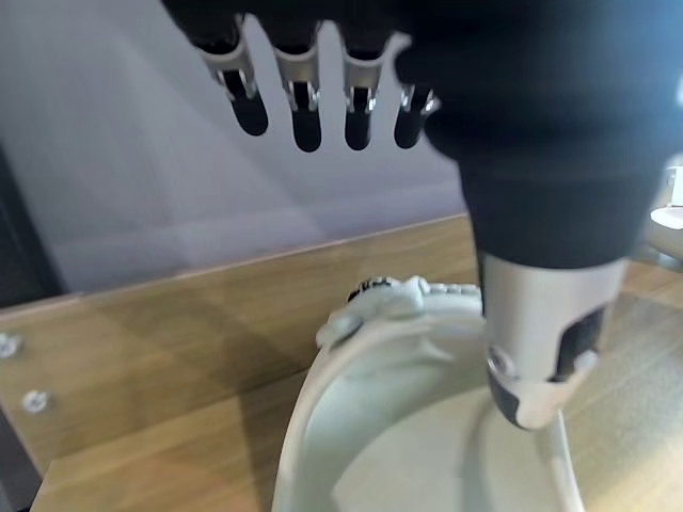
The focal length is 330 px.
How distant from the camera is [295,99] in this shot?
14.7 centimetres

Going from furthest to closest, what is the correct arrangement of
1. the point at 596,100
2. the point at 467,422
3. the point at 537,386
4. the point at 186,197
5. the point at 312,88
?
the point at 186,197 > the point at 467,422 > the point at 312,88 > the point at 537,386 > the point at 596,100

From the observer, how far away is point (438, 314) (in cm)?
15.9

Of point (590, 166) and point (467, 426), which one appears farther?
point (467, 426)

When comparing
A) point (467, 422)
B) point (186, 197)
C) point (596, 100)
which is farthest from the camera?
point (186, 197)

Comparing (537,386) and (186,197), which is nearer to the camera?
(537,386)

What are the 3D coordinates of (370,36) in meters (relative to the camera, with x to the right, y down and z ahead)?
(0.005, -0.055, 0.078)

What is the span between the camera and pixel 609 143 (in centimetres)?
5.3

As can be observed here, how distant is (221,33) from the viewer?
90mm

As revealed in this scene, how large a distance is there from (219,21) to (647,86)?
0.09m

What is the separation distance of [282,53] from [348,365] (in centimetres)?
13.0

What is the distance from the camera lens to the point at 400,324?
0.532 feet

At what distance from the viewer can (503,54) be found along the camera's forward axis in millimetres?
52

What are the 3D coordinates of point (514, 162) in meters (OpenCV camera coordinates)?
(0.029, -0.020, 0.058)

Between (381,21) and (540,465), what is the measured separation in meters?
0.22

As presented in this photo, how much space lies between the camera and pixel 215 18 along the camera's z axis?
8.3 centimetres

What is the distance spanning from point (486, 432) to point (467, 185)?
0.18 meters

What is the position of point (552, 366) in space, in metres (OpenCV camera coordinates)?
(0.053, 0.024, 0.087)

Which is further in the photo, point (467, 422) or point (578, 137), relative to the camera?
point (467, 422)

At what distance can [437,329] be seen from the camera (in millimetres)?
161

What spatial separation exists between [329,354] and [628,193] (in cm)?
13.4

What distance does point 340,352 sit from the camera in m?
0.16

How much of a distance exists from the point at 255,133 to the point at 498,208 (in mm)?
128
